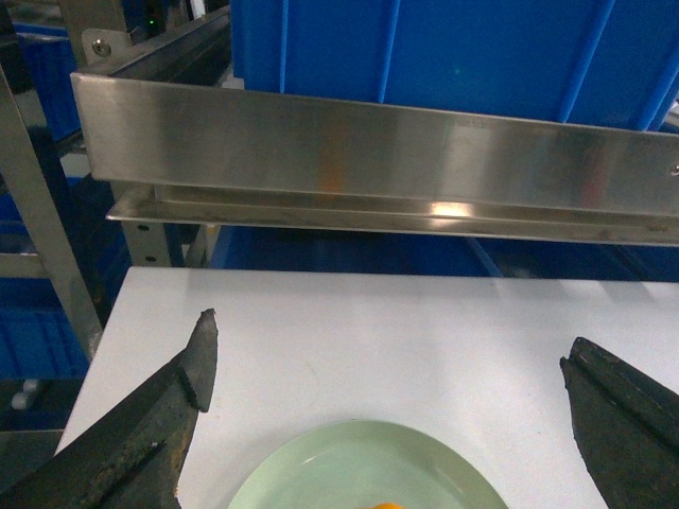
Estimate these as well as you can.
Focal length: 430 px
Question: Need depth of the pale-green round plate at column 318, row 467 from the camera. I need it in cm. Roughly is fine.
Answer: about 28 cm

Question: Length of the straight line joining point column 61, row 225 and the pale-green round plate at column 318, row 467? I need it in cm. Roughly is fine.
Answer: about 37 cm

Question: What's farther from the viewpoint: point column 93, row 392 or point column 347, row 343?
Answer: point column 347, row 343

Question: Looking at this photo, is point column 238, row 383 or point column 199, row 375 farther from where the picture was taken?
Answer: point column 238, row 383

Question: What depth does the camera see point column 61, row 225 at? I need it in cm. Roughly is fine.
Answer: about 45 cm

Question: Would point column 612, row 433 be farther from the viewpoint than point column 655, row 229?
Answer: no

